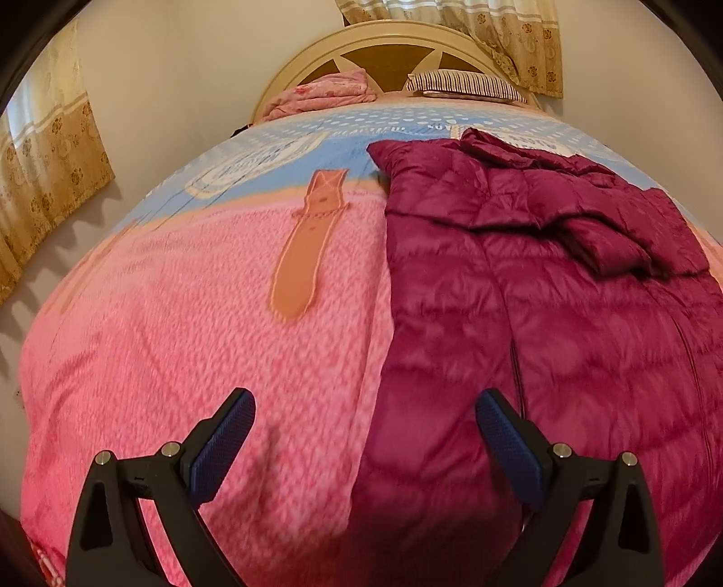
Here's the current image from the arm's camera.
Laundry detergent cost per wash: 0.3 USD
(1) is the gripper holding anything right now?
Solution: No, the jaws are open with nothing gripped between them.
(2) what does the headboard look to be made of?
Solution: wood, by the look of it
(3) How much distance separates the camera from the magenta puffer jacket at pixel column 520, row 280?
Solution: 0.149 meters.
(4) How far do you reckon the bed at pixel column 158, row 316 is from the magenta puffer jacket at pixel column 520, row 280?
Solution: 0.281 meters.
(5) camera to the bed at pixel column 158, row 316 distance pls
Solution: 0.197 meters.
(6) Is point column 567, row 138 at less than 0.32 meters from the camera? True or false?
Solution: False.
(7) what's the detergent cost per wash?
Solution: It's 0.3 USD per wash.
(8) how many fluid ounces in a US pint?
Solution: There are 16 US fluid ounces in a US pint.
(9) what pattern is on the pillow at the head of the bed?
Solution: stripes
